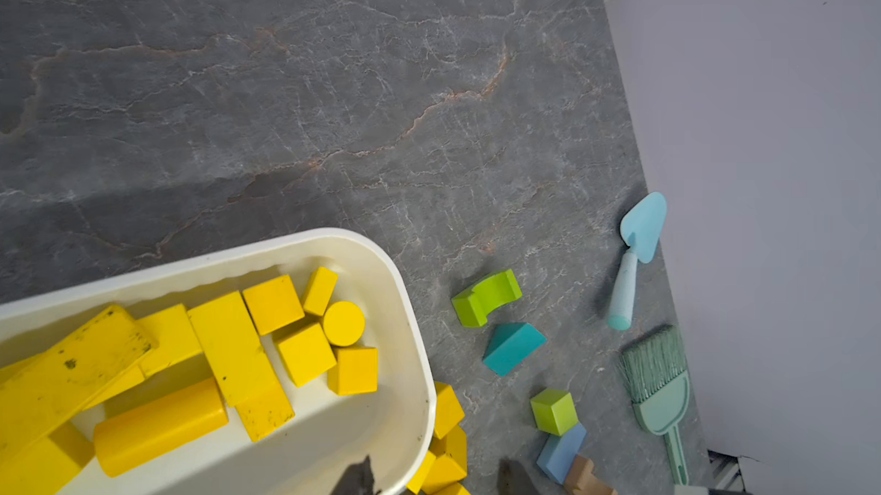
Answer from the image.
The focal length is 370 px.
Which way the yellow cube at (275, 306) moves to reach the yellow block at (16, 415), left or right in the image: left.
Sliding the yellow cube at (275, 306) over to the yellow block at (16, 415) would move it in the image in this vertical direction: down.
